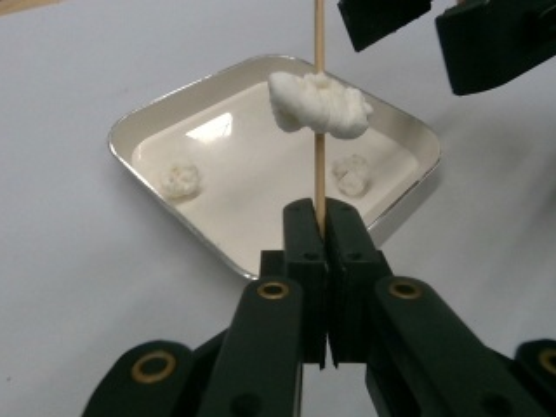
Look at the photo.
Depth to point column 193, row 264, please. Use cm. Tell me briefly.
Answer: Point column 193, row 264 sits about 17.8 centimeters away.
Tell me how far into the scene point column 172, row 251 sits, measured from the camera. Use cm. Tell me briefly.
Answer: It's roughly 18.3 centimeters from the lens.
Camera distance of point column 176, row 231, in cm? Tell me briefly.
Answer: 19.0 centimeters, roughly.
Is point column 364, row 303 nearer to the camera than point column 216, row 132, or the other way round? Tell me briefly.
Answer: Point column 364, row 303 is closer.
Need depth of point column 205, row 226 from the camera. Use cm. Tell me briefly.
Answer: I'd say 19.1 centimeters.
